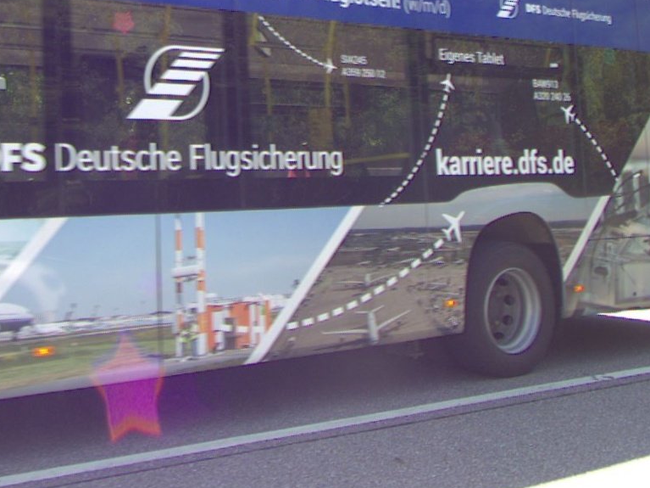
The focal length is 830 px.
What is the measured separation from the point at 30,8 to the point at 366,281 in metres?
3.11

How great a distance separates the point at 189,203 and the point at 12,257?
3.57 feet

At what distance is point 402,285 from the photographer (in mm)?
5821

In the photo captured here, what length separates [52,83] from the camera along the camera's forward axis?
4173 mm

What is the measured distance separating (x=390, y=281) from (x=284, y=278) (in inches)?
32.8

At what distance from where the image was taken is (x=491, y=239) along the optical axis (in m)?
6.37

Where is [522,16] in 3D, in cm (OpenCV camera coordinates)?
(145, -165, 661)

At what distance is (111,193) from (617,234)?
448 cm

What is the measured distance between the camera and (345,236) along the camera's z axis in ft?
18.0

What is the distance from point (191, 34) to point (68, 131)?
215cm

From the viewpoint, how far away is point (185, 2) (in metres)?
4.64

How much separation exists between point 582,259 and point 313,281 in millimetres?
2691

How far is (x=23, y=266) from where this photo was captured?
4.06 metres

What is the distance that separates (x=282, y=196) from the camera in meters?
5.11

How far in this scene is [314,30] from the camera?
204 inches

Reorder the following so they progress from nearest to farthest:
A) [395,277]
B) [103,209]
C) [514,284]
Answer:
1. [103,209]
2. [395,277]
3. [514,284]

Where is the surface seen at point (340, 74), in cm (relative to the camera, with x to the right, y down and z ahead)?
(15, -166, 864)

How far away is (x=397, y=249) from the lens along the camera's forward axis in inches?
228

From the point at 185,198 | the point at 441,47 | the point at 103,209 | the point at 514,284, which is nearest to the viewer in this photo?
the point at 103,209

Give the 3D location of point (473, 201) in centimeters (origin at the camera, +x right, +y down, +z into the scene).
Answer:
(100, -30, 623)

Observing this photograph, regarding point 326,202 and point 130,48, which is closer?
point 326,202

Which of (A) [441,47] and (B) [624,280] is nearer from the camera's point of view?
(B) [624,280]
